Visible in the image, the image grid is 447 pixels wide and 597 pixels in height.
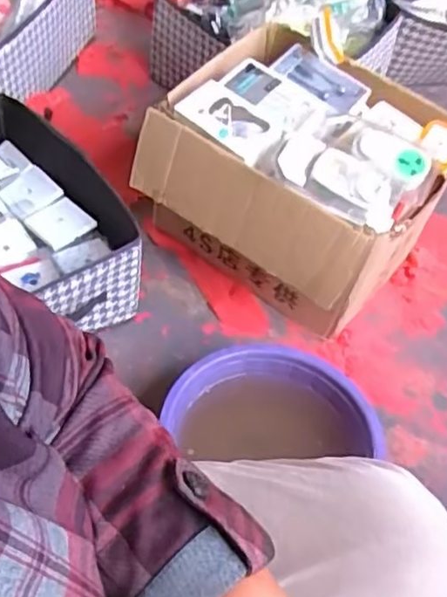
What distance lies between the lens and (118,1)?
171.6 centimetres

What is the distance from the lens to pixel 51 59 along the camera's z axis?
1.42 m

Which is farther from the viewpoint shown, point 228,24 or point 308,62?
point 228,24

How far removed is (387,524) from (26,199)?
88.8 centimetres

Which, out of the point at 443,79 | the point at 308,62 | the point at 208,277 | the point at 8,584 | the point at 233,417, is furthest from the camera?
the point at 443,79

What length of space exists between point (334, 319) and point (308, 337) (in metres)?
0.05

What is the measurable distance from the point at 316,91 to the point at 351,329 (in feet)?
1.23

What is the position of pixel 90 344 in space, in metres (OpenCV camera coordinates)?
(-0.078, 0.027, 0.369)

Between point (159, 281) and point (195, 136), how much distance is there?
0.901 ft

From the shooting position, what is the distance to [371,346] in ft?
3.58

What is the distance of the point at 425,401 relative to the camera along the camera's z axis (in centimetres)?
103.4

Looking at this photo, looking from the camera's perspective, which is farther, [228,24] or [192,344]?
[228,24]

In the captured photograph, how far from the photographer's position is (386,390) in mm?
1031

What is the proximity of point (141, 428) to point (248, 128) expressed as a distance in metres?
0.68

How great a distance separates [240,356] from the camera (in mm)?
930

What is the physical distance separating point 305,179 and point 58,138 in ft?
1.40

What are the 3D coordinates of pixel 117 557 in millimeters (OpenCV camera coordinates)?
(-54, 132, 310)

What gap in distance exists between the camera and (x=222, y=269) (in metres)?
1.14

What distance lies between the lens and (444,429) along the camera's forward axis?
1.01 m

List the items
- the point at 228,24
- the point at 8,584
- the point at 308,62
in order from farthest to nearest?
the point at 228,24 > the point at 308,62 > the point at 8,584

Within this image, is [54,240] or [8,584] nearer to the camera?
[8,584]

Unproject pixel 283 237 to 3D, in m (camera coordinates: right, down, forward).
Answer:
(0.080, -0.080, 0.906)

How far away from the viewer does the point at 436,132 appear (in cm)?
98.9
